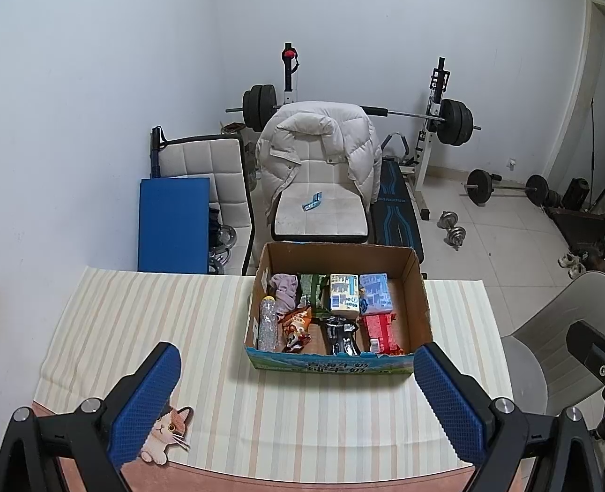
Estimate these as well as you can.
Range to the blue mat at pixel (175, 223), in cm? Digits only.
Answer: 104.5
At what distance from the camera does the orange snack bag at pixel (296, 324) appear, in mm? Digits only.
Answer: 552
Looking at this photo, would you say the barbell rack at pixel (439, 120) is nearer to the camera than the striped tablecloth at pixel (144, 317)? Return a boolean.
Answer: false
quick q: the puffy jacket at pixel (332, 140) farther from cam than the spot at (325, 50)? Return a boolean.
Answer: false
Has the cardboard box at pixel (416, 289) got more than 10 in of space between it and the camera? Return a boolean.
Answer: true
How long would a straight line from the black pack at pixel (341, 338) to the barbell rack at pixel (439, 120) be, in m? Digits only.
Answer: 1.675
